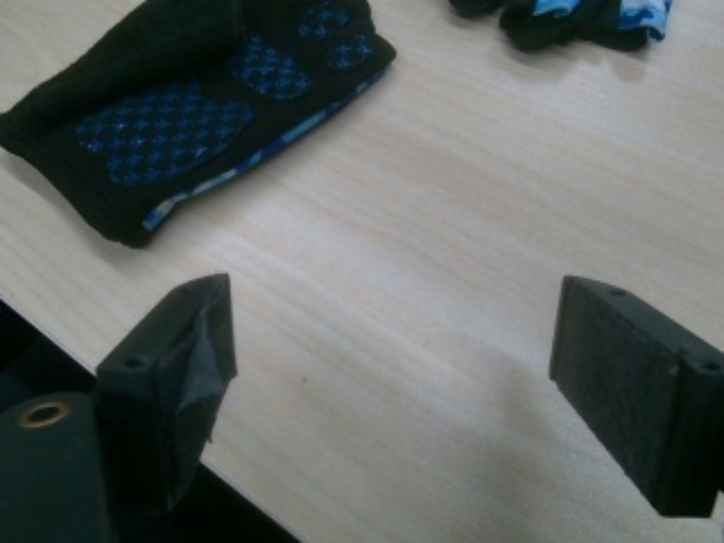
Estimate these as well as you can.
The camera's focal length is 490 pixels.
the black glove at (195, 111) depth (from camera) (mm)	147
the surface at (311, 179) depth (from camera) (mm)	148
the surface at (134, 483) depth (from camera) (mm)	64
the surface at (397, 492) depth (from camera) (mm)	111
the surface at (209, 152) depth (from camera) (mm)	139
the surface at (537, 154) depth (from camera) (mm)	150
